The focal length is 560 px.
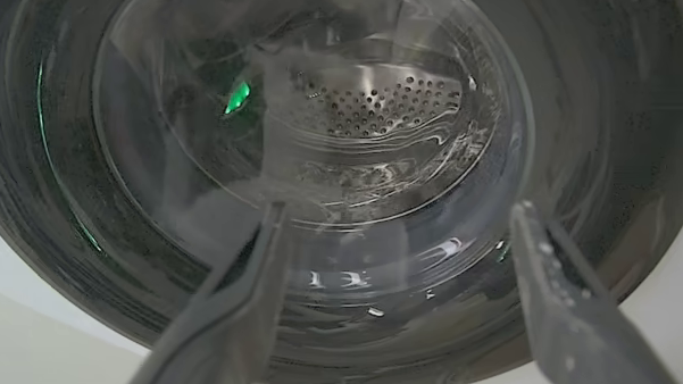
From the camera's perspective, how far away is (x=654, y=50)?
0.934 feet

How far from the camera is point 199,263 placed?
0.477m

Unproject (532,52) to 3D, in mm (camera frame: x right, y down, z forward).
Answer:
(109, -80, 312)

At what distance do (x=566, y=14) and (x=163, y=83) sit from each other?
268 millimetres

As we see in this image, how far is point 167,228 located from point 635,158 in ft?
1.150

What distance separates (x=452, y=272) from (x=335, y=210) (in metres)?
0.110

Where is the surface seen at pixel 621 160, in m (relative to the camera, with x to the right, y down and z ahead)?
(0.174, -0.020, 0.334)

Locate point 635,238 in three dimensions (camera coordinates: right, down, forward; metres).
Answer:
(0.197, 0.031, 0.358)

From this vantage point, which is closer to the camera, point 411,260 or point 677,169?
point 677,169

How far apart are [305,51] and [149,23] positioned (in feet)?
0.329

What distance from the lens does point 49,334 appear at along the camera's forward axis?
1149mm

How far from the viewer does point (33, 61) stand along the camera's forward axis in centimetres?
35.5

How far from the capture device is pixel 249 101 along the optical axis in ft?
1.384

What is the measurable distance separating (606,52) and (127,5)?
27.7cm

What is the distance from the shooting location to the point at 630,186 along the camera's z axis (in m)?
0.341

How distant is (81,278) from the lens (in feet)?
1.495

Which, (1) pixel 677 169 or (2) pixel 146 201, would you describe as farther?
(2) pixel 146 201

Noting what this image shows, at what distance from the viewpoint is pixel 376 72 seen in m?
0.397

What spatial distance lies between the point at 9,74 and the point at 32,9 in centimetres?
4.9

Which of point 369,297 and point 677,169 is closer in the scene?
point 677,169

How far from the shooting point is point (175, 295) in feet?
1.547
